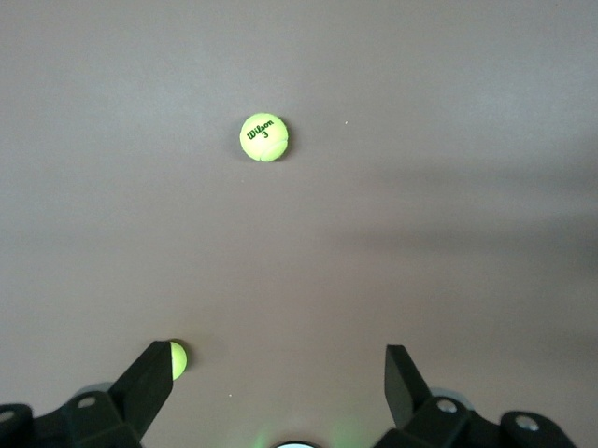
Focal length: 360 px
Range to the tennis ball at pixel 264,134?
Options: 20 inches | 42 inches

20 inches

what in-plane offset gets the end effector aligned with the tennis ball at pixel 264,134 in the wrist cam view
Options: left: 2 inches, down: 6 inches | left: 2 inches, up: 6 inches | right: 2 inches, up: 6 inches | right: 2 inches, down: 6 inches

left: 2 inches, up: 6 inches

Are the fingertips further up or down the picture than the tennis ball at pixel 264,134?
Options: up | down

down

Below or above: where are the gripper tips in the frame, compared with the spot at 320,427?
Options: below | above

above

